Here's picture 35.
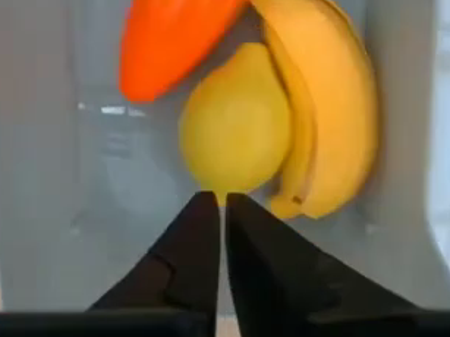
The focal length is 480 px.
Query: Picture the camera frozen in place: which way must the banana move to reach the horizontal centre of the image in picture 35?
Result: Left.
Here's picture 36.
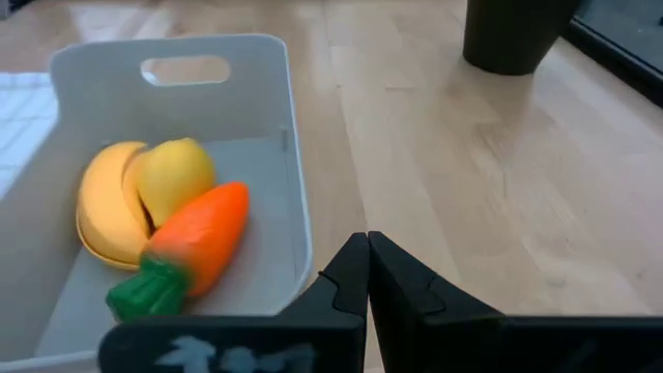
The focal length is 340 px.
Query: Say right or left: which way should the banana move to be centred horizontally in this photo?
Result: Right.
